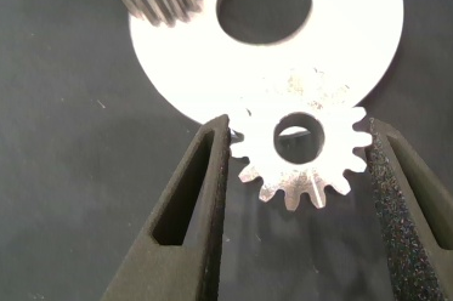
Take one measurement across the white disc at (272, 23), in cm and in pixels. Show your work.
True size ~ 13.7 cm
Opposite edges: (130, 23), (401, 23)
Size in pixels = 401 - 130 = 271 px
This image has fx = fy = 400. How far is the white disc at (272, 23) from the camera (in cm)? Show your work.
Distance from the camera = focal length * true size / size in pixels = 400 * 13.7 / 271 = 20.2 cm
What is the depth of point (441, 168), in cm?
18.7
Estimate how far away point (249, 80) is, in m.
0.190
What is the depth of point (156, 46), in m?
0.198
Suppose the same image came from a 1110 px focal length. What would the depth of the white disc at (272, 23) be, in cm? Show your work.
Distance from the camera = focal length * true size / size in pixels = 1110 * 13.7 / 271 = 56.1 cm
